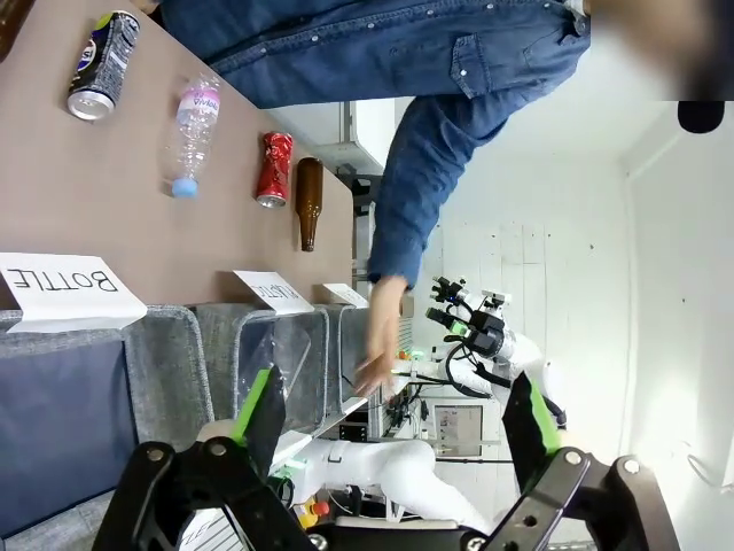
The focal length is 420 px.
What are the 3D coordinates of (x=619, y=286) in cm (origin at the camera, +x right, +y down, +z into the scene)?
(209.1, 3.9, 300.2)

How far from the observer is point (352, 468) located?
93.7cm

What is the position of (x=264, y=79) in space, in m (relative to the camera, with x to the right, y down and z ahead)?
(-0.168, -0.329, 0.611)

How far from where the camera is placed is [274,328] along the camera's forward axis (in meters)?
0.708

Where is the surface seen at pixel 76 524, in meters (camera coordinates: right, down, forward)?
(-0.286, 0.238, 0.285)

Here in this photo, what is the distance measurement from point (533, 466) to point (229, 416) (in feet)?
1.417

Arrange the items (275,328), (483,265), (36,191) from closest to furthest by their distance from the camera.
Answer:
(36,191)
(275,328)
(483,265)

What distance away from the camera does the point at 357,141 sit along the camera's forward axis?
4.775 feet

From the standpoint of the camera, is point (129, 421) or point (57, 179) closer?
point (57, 179)

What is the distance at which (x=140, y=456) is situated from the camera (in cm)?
9.3

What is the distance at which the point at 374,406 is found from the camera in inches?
82.59

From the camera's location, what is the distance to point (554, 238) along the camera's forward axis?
10.767ft

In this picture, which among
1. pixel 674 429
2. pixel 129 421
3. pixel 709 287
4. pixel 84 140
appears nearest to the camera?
pixel 84 140

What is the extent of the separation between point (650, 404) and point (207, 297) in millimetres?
3051

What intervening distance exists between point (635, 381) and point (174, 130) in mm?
3378

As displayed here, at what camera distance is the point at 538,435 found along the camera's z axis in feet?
0.352

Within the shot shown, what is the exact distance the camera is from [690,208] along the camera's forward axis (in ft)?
6.585

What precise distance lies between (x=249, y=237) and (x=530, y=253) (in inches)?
122.94

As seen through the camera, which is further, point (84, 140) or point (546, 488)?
point (84, 140)

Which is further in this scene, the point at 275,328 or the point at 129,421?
the point at 275,328

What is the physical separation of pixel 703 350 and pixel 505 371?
6.167ft

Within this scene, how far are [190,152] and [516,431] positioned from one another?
19.34 inches

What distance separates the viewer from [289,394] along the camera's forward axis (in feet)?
2.417
